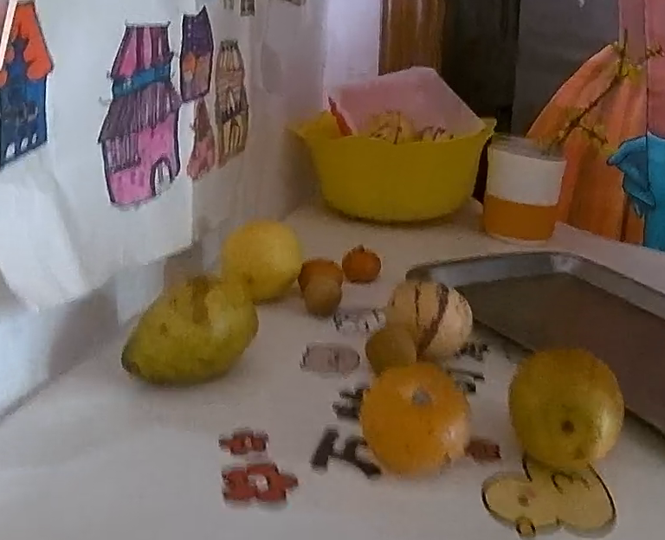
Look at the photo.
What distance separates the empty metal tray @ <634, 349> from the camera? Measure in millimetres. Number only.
411

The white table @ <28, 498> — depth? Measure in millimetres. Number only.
221

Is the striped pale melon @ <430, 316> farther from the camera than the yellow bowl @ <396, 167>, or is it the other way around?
yellow bowl

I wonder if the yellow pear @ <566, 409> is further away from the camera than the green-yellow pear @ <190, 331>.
no

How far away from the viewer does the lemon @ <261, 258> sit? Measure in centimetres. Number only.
42.3

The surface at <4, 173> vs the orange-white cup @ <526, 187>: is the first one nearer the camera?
yes

